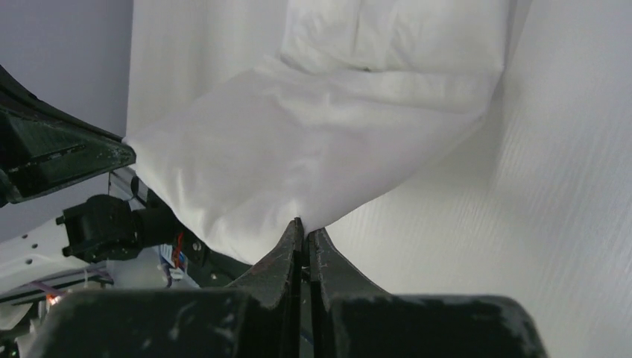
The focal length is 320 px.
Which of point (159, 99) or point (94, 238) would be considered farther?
point (159, 99)

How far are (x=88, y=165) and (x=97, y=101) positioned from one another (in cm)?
53.8

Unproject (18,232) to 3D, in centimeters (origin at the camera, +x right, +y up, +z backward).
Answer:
(-59.7, -10.2, -63.8)

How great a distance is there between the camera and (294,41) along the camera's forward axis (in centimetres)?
34.6

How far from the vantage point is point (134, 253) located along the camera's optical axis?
46.9 cm

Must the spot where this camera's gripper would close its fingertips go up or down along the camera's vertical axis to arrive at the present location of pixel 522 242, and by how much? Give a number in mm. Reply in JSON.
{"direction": "down", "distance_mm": 24}

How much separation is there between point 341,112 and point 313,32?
0.12m

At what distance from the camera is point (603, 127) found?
200 mm

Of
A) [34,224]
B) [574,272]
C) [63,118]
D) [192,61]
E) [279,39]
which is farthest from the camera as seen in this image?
[34,224]

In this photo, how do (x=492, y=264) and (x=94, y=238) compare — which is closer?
(x=492, y=264)

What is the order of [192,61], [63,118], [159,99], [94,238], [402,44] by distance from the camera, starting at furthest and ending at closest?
[159,99] → [192,61] → [94,238] → [402,44] → [63,118]

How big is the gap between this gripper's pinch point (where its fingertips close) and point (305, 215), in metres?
0.02

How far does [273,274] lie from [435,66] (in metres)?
0.23

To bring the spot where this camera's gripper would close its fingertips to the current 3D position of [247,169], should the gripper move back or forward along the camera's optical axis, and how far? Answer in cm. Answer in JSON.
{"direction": "forward", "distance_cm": 8.0}

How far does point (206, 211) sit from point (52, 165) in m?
0.13

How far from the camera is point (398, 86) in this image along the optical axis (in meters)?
0.26

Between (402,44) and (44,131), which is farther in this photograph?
(402,44)

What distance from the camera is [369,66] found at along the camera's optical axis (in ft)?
0.97

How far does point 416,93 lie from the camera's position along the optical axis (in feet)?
0.84

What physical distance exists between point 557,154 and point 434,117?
84 millimetres

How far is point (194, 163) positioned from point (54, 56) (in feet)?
1.91

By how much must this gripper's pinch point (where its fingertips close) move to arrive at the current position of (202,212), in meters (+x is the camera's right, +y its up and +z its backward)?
(-0.069, 0.000, -0.056)

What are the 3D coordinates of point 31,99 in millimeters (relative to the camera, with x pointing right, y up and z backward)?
(-209, 60, -233)

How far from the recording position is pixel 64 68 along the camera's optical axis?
0.61 metres

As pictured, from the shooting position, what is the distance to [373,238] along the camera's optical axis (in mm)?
311

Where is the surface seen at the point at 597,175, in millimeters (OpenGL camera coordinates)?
(180, 4, -204)

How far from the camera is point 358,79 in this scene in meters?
0.29
